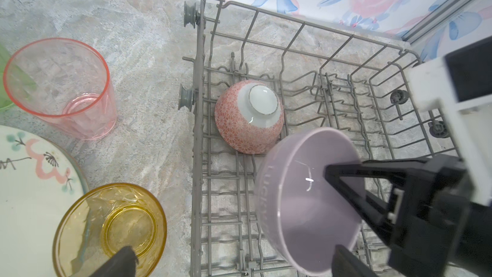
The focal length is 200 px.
The sideways direction that takes the gripper away from the cream floral plate @ (15, 181) is right.
Toward the pink patterned bowl @ (249, 114), the cream floral plate @ (15, 181) must move in the image in this vertical direction: up.
Decreasing the gripper's distance from the pink patterned bowl @ (249, 114) requires a lateral move to the right.
